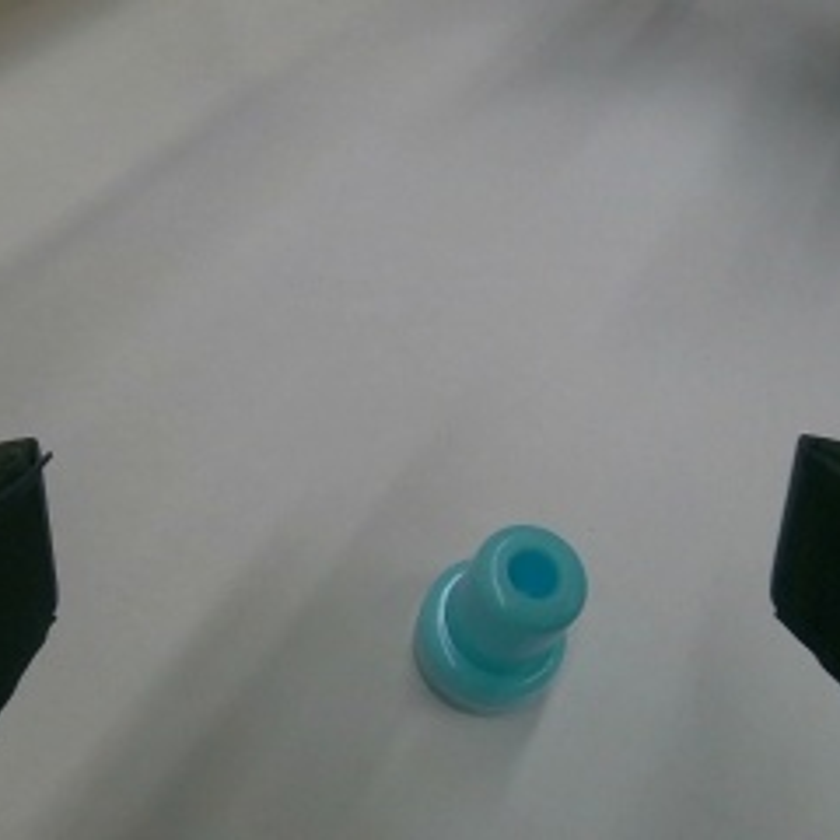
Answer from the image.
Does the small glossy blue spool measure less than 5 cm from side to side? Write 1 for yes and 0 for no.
1
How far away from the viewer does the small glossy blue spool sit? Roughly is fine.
11 cm or so.
